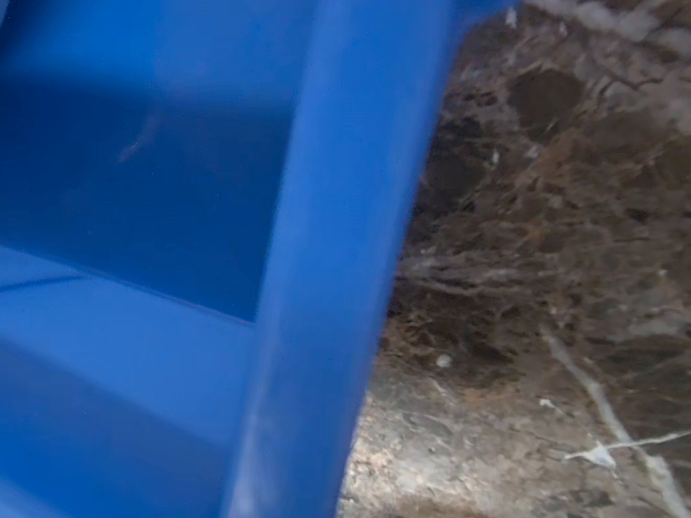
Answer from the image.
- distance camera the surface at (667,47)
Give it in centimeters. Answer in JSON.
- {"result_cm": 12.7}
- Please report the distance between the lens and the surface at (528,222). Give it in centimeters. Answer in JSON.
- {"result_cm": 13.3}
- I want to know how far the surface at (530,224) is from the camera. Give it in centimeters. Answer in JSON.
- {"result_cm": 13.3}
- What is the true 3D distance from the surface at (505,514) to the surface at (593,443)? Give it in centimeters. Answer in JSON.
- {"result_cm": 3.2}
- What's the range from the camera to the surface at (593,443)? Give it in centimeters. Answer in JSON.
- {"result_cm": 13.5}
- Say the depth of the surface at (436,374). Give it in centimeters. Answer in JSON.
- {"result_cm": 14.0}
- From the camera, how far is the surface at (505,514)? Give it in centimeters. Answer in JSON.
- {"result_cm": 14.0}
